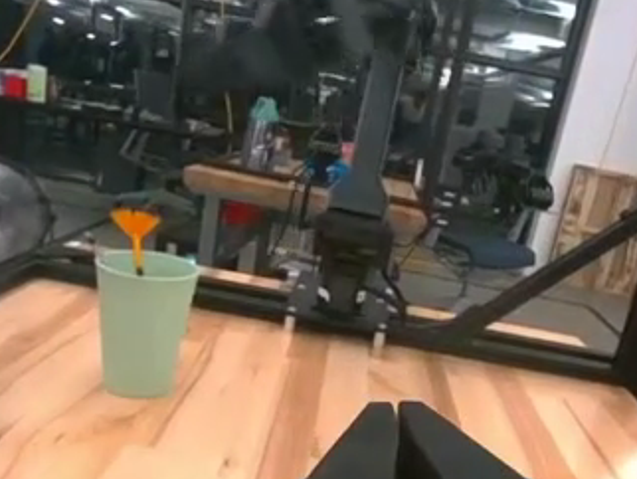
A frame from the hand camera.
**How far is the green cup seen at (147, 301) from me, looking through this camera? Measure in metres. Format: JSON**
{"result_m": 0.490}

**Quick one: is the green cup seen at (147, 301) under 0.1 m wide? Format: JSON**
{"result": true}

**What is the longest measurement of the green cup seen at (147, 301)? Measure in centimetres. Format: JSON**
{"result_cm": 12.3}

